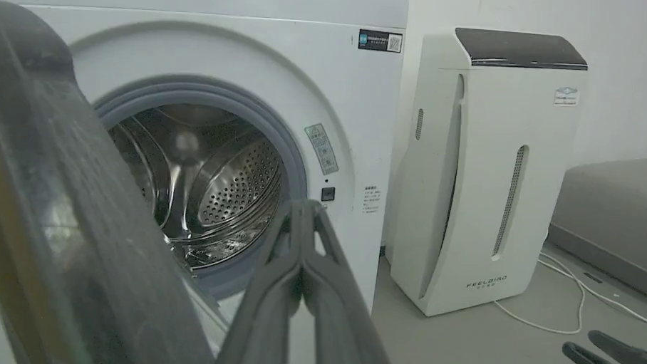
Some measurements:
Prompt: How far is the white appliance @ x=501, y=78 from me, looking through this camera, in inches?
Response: Approximately 28.5 inches

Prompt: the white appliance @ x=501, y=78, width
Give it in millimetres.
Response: Approximately 418 millimetres

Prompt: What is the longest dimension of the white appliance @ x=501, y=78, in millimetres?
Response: Approximately 743 millimetres

